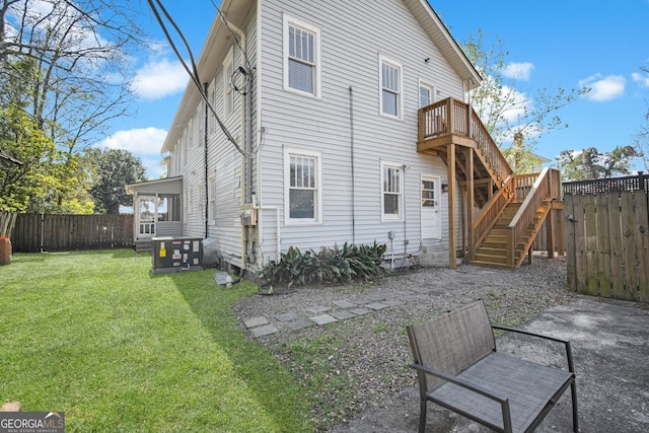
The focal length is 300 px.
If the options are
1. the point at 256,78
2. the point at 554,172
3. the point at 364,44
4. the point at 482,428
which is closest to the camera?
the point at 482,428

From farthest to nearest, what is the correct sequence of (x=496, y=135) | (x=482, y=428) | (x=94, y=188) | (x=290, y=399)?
(x=94, y=188)
(x=496, y=135)
(x=290, y=399)
(x=482, y=428)

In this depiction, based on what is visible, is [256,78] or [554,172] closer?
[256,78]

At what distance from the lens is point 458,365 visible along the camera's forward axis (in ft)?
6.70

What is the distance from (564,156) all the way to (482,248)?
101 ft

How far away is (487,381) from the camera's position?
1.98 metres

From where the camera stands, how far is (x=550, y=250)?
10406mm

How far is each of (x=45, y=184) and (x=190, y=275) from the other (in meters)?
11.7

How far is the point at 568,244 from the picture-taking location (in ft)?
18.7

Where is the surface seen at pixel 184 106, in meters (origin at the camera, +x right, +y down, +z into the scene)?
(-6.02, -4.69, 12.68)

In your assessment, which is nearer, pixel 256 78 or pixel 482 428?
pixel 482 428

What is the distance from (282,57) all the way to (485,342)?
7.07m

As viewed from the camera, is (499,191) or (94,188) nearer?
(499,191)

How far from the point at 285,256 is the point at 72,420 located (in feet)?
15.3

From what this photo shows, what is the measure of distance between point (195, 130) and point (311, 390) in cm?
1279

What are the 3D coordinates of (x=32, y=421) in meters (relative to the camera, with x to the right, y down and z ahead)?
(-2.12, 1.49, 2.16)

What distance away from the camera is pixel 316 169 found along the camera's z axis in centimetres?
752

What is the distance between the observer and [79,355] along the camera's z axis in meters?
3.18

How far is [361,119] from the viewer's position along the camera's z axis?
841cm

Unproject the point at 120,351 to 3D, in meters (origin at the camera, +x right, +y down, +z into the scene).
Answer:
(-2.26, 1.49, 3.27)

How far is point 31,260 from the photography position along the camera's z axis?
34.4 ft

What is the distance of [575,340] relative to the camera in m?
3.52

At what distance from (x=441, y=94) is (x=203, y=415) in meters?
11.7
